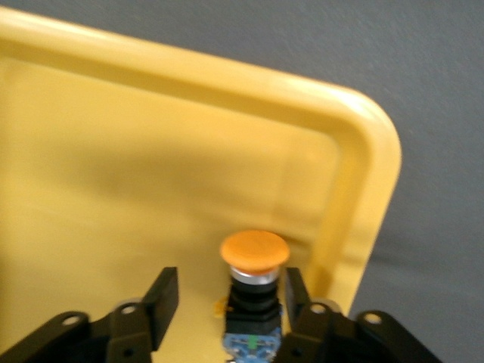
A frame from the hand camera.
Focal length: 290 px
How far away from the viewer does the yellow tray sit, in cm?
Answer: Maybe 18.2 cm.
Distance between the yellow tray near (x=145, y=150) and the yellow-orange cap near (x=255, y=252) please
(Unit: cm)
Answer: roughly 9.2 cm
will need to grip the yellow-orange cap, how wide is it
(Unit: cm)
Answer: It measures about 3.7 cm.
